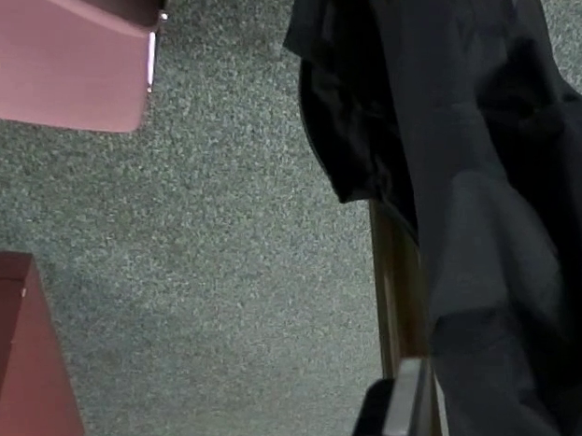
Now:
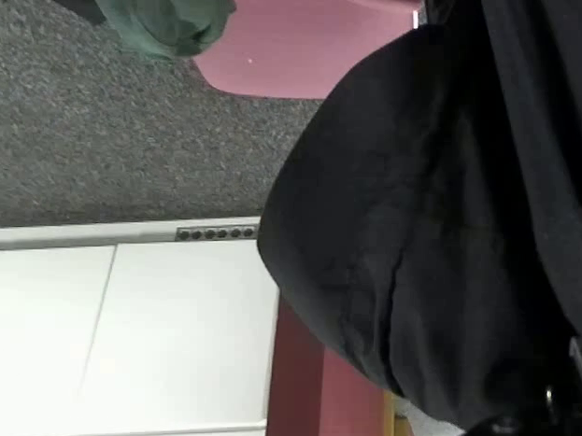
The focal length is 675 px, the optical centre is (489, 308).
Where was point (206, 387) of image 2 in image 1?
out of view
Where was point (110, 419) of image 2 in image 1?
out of view
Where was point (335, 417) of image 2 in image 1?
out of view
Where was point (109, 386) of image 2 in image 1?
out of view
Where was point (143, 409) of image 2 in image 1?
out of view
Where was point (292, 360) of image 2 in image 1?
out of view
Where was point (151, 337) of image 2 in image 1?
out of view
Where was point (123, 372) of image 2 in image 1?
out of view
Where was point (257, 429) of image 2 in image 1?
out of view
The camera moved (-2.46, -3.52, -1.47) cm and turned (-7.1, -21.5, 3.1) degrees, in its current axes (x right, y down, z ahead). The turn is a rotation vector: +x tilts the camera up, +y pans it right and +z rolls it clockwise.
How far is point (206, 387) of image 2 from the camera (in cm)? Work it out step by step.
In image 1: out of view, so can't triangulate
Estimated depth ~ 217.9 cm
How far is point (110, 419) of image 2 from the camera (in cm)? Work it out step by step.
In image 1: out of view, so can't triangulate
Estimated depth ~ 211.5 cm
